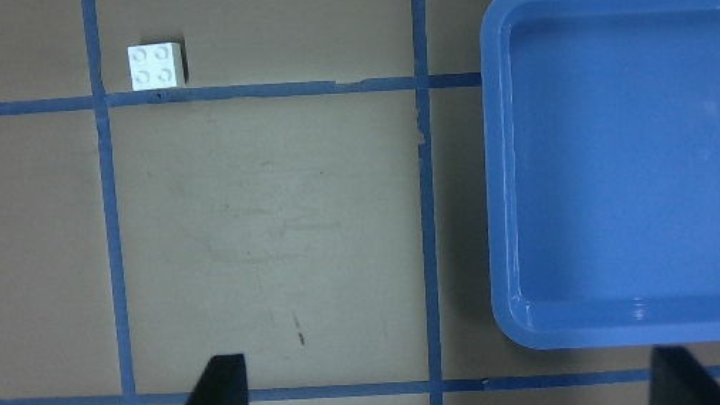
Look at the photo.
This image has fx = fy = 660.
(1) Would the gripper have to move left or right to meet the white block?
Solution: Hmm, left.
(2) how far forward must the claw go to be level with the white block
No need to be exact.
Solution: 13 in from the fingertips.
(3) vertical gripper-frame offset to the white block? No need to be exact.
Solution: Go 3 in up.
